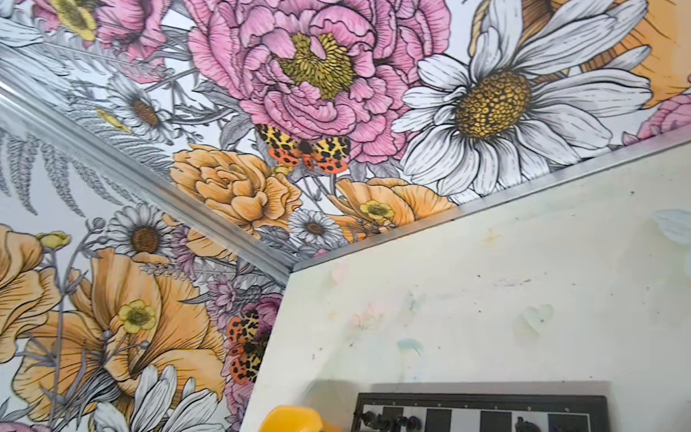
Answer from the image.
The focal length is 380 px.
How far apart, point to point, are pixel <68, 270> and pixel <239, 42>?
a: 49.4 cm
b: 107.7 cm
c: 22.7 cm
a
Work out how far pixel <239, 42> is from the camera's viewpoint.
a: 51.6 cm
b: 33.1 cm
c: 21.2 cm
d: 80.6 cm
a
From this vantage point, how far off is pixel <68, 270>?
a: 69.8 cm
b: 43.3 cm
a
